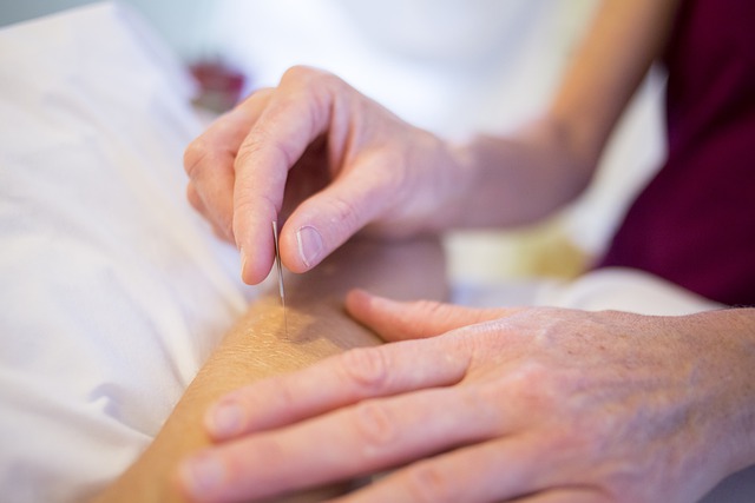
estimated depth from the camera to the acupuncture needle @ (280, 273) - 29.5 centimeters
